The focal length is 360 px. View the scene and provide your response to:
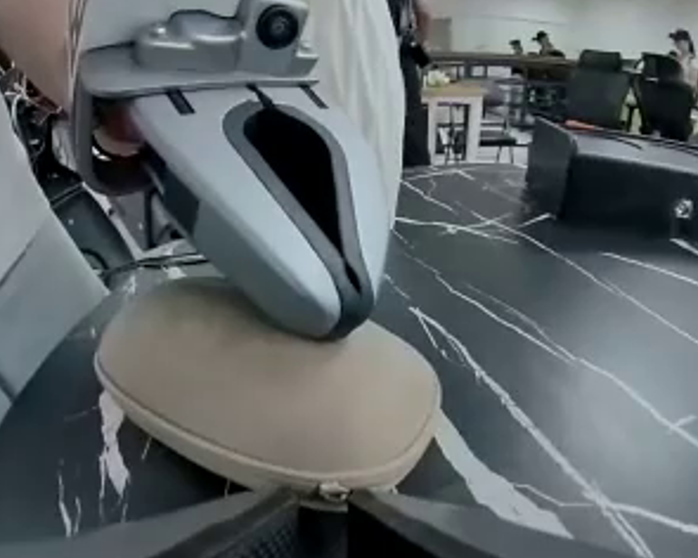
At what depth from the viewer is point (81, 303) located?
24.0 centimetres

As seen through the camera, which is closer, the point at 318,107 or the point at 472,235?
the point at 318,107

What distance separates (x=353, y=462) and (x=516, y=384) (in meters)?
0.10

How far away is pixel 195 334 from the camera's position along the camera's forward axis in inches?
4.85

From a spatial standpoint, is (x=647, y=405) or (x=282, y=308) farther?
(x=647, y=405)

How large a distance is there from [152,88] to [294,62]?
66 millimetres

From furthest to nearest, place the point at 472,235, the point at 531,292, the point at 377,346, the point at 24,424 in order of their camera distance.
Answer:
the point at 472,235
the point at 531,292
the point at 24,424
the point at 377,346

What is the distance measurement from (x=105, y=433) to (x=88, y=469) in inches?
0.83

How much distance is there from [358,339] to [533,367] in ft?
0.35

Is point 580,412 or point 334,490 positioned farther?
point 580,412

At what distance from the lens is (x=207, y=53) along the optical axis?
0.12 m

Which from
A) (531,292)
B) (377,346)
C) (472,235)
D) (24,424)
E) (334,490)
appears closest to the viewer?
(334,490)

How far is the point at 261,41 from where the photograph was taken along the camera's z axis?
0.436 ft

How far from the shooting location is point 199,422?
0.11 m

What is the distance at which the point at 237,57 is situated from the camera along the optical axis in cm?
13.2

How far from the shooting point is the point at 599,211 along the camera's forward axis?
303 mm

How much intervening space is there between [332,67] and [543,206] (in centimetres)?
26.0

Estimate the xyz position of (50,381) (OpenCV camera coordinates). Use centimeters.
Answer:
(-19.1, 6.2, 17.9)

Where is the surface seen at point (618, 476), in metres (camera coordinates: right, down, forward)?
(0.114, 0.079, 0.116)

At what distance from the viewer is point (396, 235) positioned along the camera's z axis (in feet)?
1.04

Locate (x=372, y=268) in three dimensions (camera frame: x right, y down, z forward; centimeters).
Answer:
(0.8, -0.4, 11.9)

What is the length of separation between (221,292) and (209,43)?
9.9 cm

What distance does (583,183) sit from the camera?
0.963 ft
